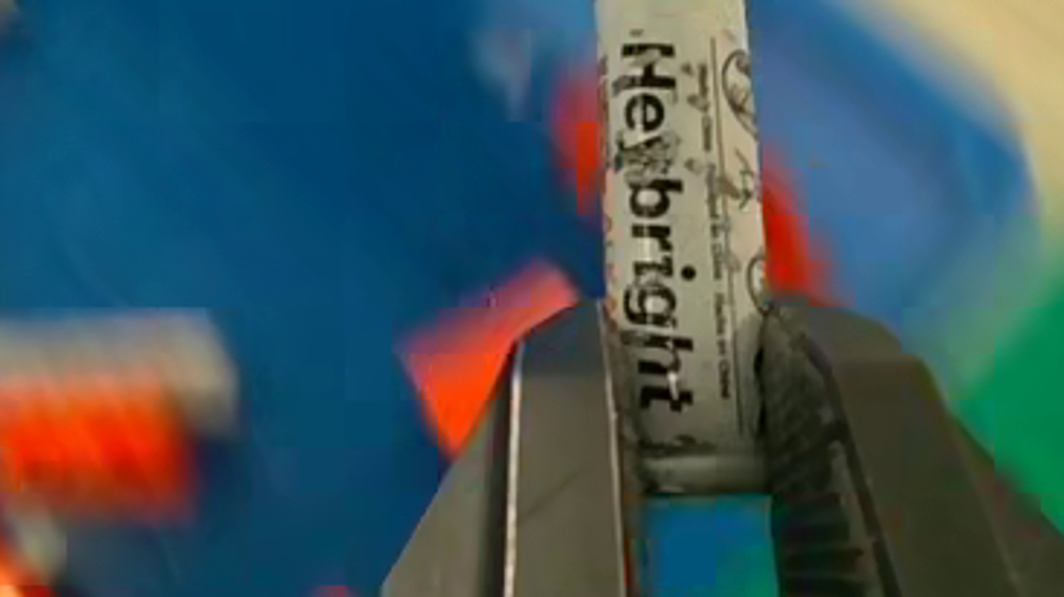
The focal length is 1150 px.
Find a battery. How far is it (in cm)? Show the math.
Position in the image: (682, 160)
Opposite edges: (603, 224), (759, 218)
Apparent size = √((759 − 603)² + (224 − 218)²) = 156 px
Real size ≈ 1.4 cm
Distance from the camera = focal length × real size ÷ apparent size = 1150 × 1.4 ÷ 156 = 10.3 cm
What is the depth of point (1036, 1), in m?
0.257
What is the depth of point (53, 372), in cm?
21.0
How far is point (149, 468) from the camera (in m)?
0.205
